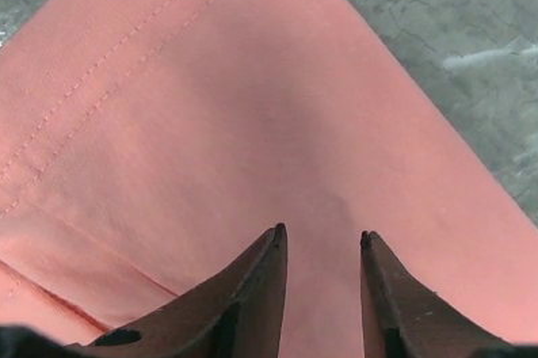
Along the tool axis, the cloth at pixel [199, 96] sits beyond the tool tip by 3.1 centimetres.
In this image, the cloth sits on the gripper's left.
